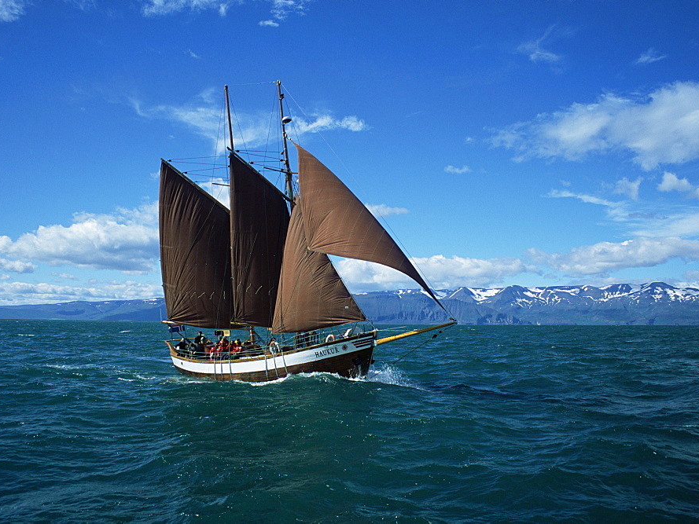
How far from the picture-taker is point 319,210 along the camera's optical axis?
26302mm

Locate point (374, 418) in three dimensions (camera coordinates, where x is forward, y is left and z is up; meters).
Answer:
(19.54, -1.06, -6.66)

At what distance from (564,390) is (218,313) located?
24.0 metres

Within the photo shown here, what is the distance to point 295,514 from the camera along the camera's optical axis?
11053mm

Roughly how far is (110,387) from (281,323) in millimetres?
11119

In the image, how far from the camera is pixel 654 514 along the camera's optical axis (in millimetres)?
10969

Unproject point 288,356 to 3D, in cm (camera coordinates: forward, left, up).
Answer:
(2765, 367, -569)

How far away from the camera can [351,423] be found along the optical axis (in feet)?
61.4

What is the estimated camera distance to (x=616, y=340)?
237ft

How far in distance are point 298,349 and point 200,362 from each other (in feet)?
26.9

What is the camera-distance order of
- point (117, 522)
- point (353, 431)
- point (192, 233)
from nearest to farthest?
1. point (117, 522)
2. point (353, 431)
3. point (192, 233)

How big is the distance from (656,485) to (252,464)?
11.5 m

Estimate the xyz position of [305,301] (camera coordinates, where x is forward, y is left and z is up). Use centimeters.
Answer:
(2759, 267, -237)

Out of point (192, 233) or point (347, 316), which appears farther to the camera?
point (192, 233)

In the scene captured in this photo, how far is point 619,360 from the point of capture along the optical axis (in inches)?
1577

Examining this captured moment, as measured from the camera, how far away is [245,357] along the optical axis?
29565 millimetres

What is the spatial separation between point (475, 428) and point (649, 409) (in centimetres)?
923

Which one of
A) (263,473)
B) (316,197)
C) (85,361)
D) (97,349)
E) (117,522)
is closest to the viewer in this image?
(117,522)

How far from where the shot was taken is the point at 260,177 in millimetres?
30868

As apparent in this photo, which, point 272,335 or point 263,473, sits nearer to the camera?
point 263,473

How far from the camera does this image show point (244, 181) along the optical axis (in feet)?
101

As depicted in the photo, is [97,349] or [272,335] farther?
[97,349]

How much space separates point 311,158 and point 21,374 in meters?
25.3
